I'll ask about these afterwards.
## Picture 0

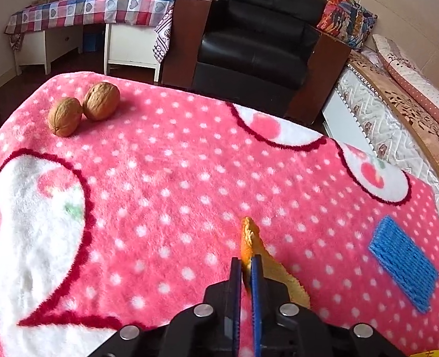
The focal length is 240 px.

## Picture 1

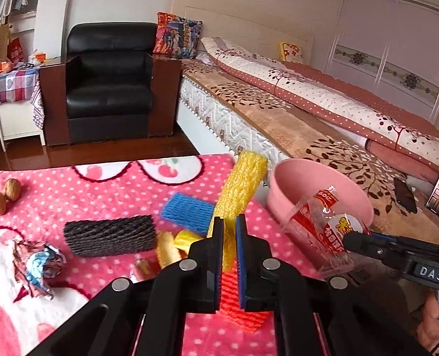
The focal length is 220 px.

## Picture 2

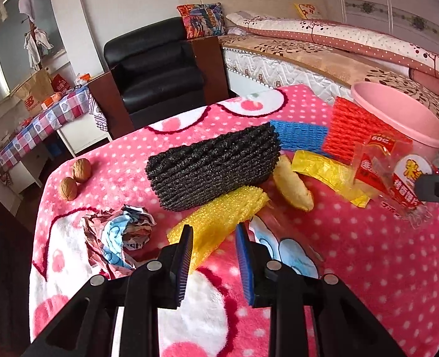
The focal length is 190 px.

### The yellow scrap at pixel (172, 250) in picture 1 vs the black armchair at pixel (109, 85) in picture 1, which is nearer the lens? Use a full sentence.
Of the yellow scrap at pixel (172, 250) in picture 1 and the black armchair at pixel (109, 85) in picture 1, the one in front from the camera's view is the yellow scrap.

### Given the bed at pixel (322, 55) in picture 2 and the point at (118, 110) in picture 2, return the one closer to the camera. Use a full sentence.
Looking at the bed at pixel (322, 55) in picture 2 and the point at (118, 110) in picture 2, the camera sits closer to the bed at pixel (322, 55) in picture 2.

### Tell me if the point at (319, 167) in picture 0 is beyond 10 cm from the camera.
yes

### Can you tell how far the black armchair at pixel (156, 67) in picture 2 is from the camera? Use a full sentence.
The black armchair at pixel (156, 67) in picture 2 sits 133.6 cm from the camera.

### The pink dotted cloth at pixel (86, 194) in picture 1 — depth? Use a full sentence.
The pink dotted cloth at pixel (86, 194) in picture 1 appears at a camera distance of 29.8 cm.

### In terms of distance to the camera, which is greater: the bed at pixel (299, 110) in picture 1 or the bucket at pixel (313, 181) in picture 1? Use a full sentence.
Between the bed at pixel (299, 110) in picture 1 and the bucket at pixel (313, 181) in picture 1, the greater distance from the camera belongs to the bed.

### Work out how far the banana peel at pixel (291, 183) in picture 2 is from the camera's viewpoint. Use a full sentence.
The depth at the banana peel at pixel (291, 183) in picture 2 is 17.2 cm.

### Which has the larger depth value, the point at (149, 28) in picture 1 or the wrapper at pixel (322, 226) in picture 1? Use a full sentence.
Between the point at (149, 28) in picture 1 and the wrapper at pixel (322, 226) in picture 1, the one lying at greater depth is the point at (149, 28) in picture 1.

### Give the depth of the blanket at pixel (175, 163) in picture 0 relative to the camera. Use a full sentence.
The depth at the blanket at pixel (175, 163) in picture 0 is 18.2 cm.

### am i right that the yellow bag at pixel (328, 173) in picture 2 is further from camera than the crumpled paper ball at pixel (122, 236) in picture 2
yes

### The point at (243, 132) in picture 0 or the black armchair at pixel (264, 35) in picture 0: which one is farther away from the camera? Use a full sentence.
Of the point at (243, 132) in picture 0 and the black armchair at pixel (264, 35) in picture 0, the one sitting further away is the black armchair at pixel (264, 35) in picture 0.

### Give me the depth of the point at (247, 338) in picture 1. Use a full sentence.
Seen from the camera, the point at (247, 338) in picture 1 lies at a depth of 18.4 cm.

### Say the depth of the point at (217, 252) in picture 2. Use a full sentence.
Along the camera's viewing axis, the point at (217, 252) in picture 2 is 14.8 cm out.

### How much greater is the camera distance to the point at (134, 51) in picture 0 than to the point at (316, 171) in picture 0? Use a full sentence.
The front-to-back separation from the point at (316, 171) in picture 0 back to the point at (134, 51) in picture 0 is 96.9 cm.

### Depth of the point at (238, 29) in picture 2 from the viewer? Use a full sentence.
The depth at the point at (238, 29) in picture 2 is 122.7 cm.

